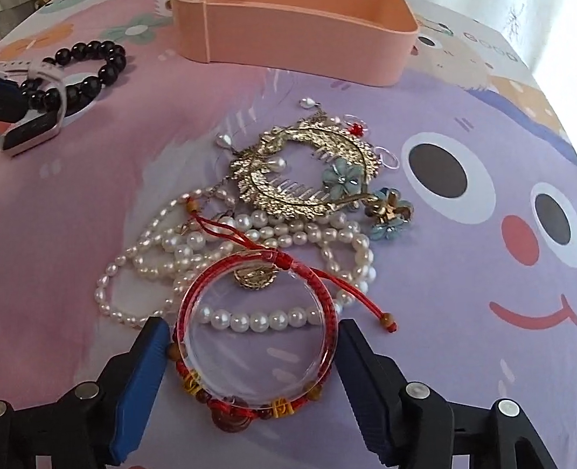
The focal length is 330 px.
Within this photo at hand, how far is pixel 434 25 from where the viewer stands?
1.011 feet

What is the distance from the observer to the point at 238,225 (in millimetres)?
144

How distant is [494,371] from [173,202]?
0.176 m

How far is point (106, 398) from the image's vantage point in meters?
0.063

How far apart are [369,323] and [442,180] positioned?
100mm

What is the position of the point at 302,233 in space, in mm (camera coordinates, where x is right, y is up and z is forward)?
(6, 0, 145)

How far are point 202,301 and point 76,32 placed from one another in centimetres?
31.9

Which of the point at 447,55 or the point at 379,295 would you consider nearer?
the point at 379,295

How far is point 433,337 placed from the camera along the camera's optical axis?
5.22 inches

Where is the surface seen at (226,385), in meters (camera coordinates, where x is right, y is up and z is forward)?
(-0.023, -0.057, 0.115)

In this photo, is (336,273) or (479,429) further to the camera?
(336,273)

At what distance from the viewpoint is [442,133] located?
200 mm

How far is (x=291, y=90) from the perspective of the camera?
0.201m

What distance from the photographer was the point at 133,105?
0.602ft

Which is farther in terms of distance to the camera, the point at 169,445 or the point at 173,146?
the point at 173,146

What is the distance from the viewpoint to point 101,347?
11.4 centimetres

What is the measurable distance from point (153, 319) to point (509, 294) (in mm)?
172
